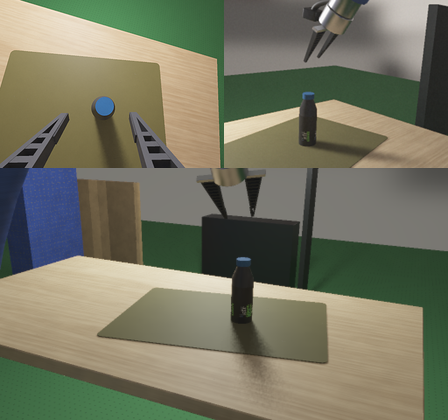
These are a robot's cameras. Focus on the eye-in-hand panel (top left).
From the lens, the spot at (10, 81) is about 0.30 m away.
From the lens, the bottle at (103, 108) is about 0.18 m away.
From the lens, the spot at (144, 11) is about 1.36 m away.
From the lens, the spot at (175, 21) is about 1.38 m away.
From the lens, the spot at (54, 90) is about 0.31 m away.
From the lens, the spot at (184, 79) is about 0.38 m away.
